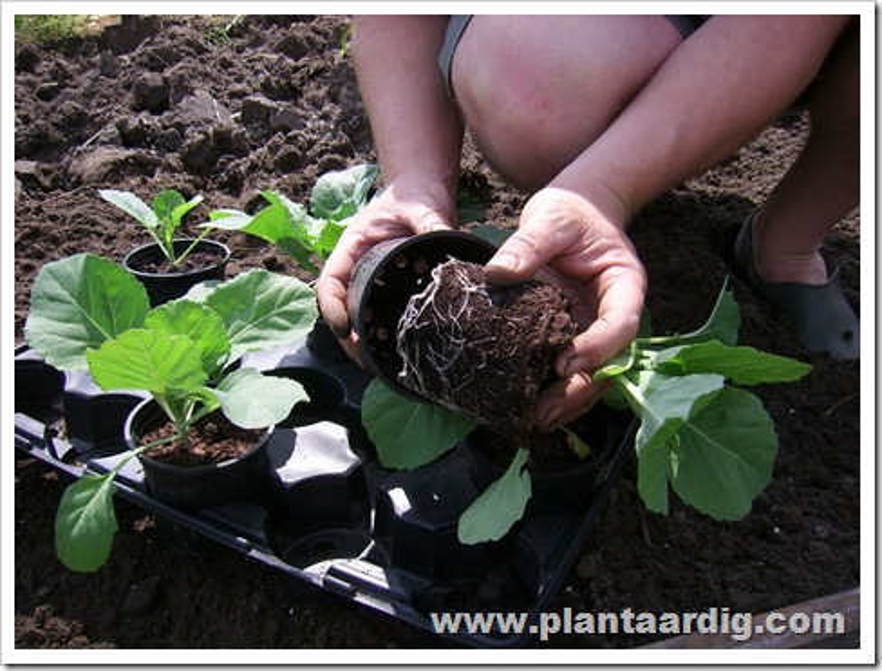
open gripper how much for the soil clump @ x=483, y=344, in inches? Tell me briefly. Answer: In reality, the soil clump @ x=483, y=344 is 3.0 inches wide.
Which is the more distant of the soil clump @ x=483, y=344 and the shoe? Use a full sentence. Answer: Seen from the camera, of the soil clump @ x=483, y=344 and the shoe the further one is the shoe.
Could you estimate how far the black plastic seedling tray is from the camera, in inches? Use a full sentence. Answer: The black plastic seedling tray has a depth from the camera of 34.4 inches.
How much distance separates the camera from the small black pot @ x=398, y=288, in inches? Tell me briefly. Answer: The depth of the small black pot @ x=398, y=288 is 33.0 inches.
